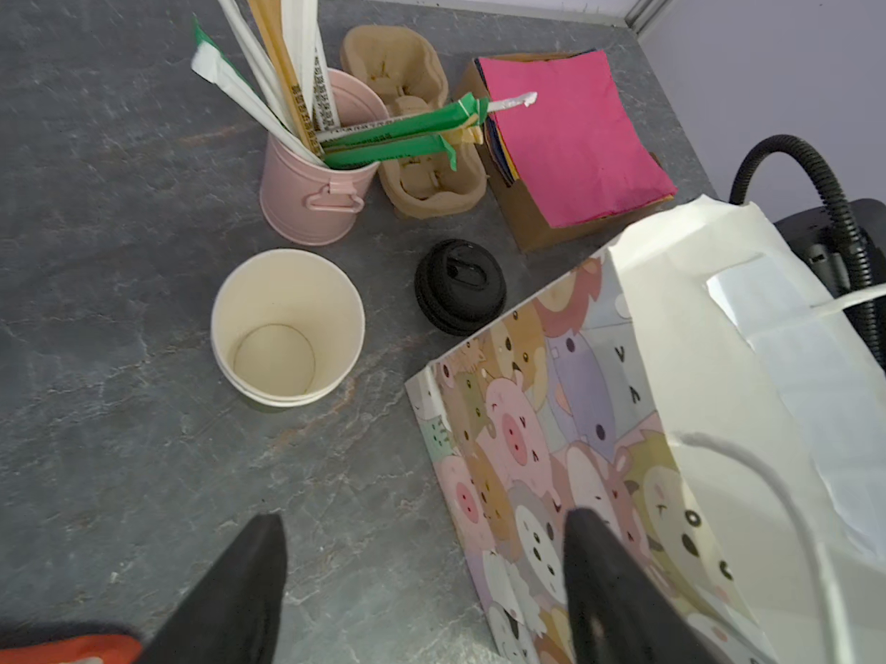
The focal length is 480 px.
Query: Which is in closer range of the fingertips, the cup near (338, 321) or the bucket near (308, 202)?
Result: the cup
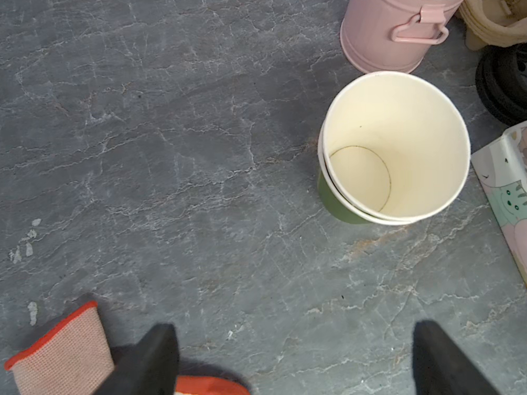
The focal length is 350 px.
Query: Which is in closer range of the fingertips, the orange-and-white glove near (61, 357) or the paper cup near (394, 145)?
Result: the paper cup
